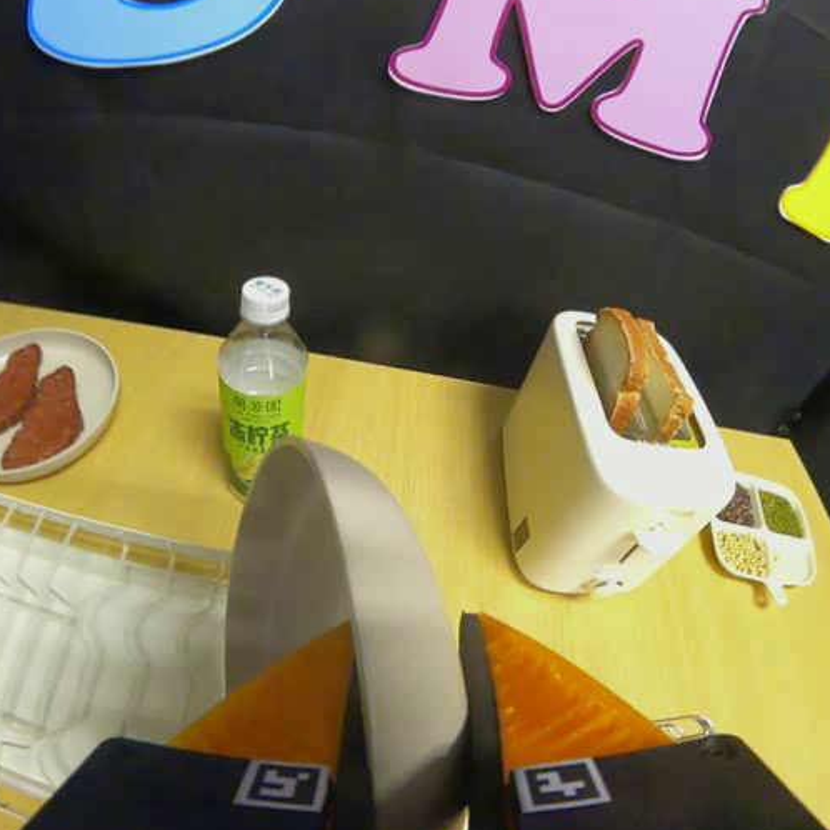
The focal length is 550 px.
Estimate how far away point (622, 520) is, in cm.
33.5
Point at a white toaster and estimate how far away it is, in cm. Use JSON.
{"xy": [600, 472], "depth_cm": 32.6}
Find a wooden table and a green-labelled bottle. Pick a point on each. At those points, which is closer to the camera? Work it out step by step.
Wooden table: pixel (785, 670), depth ≈ 38.4 cm
Green-labelled bottle: pixel (262, 387), depth ≈ 32.5 cm
Comparison: 32.5 < 38.4
Answer: green-labelled bottle
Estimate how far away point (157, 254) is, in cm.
52.3
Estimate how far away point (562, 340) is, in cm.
42.2
